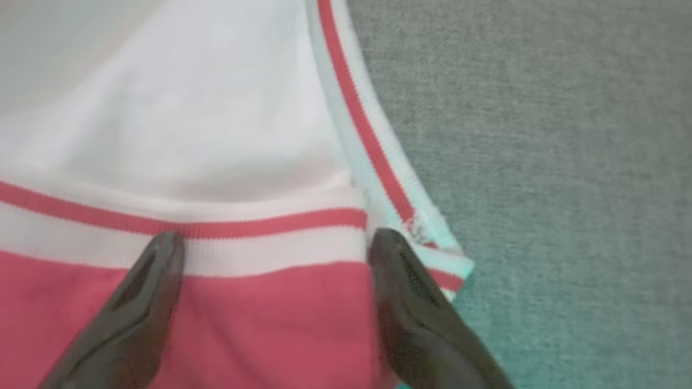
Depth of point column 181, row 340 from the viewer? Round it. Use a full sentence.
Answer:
From the viewpoint of this photo, point column 181, row 340 is 9 cm away.
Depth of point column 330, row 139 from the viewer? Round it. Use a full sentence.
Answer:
From the viewpoint of this photo, point column 330, row 139 is 11 cm away.
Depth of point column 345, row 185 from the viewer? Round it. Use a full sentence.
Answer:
From the viewpoint of this photo, point column 345, row 185 is 10 cm away.
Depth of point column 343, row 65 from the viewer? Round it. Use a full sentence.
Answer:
From the viewpoint of this photo, point column 343, row 65 is 12 cm away.
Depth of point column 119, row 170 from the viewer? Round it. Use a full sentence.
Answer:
From the viewpoint of this photo, point column 119, row 170 is 10 cm away.
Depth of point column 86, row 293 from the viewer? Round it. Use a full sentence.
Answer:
From the viewpoint of this photo, point column 86, row 293 is 9 cm away.
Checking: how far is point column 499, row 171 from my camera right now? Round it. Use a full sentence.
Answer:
From where the picture was taken, point column 499, row 171 is about 12 cm away.
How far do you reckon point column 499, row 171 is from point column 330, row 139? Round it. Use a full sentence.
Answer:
Measured point to point, point column 499, row 171 and point column 330, row 139 are 4 cm apart.
